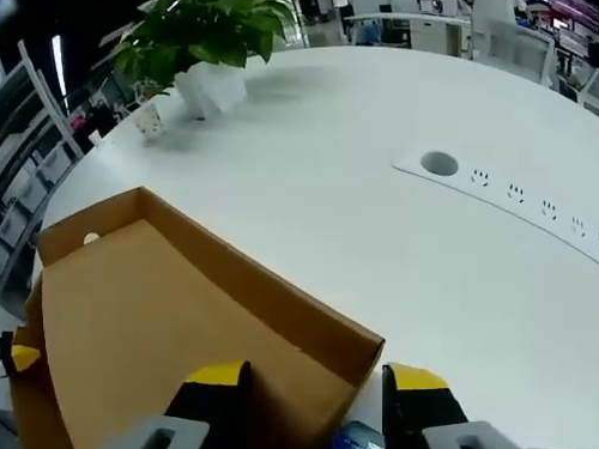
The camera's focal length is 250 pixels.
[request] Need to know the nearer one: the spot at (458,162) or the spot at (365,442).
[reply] the spot at (365,442)
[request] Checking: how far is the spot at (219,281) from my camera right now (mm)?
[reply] 168 millimetres
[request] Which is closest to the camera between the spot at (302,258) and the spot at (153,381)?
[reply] the spot at (153,381)
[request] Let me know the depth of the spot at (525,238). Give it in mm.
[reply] 154 millimetres
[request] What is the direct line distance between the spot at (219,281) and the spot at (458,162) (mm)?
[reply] 259 millimetres
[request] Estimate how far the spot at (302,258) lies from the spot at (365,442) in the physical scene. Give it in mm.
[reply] 143 millimetres
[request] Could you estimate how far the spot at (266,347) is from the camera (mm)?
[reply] 131 millimetres
